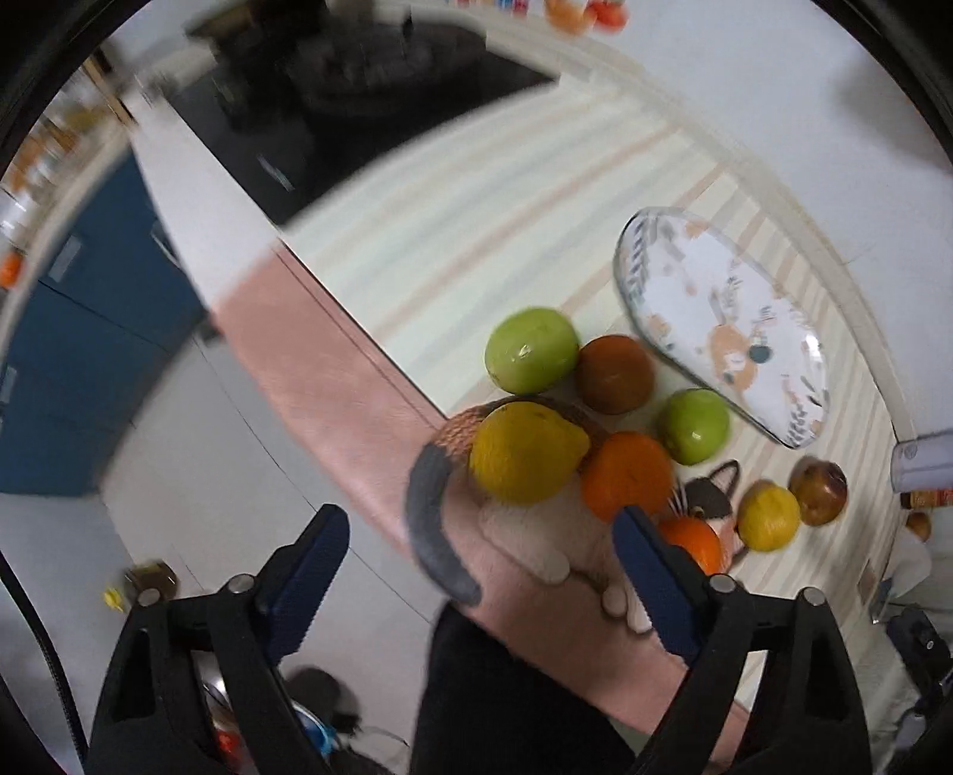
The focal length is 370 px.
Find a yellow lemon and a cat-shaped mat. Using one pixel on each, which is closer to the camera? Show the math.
Yellow lemon: at (523, 450), depth: about 20.7 cm
Cat-shaped mat: at (535, 536), depth: about 24.8 cm
Compare the depths: 20.7 < 24.8
Closer to the camera: yellow lemon
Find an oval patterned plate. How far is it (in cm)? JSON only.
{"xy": [724, 324], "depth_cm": 28.0}
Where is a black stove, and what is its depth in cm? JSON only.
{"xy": [369, 102], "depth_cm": 30.5}
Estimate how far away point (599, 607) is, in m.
0.241
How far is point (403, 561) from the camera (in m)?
0.978
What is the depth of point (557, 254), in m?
0.288
